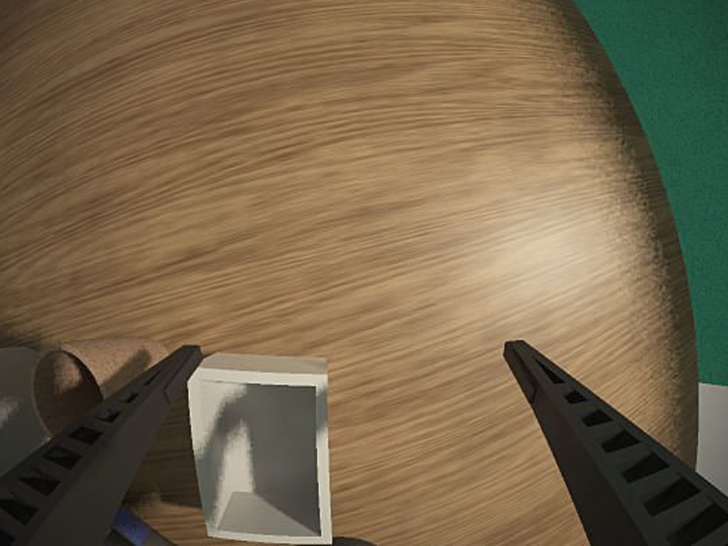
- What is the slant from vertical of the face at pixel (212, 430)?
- 0 deg
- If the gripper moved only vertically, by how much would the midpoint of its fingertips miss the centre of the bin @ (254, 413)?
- 6 cm
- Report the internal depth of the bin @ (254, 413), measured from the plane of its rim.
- 4 cm
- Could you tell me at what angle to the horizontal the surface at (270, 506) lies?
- 90 deg
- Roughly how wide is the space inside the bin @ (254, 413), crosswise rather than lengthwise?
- 4 cm
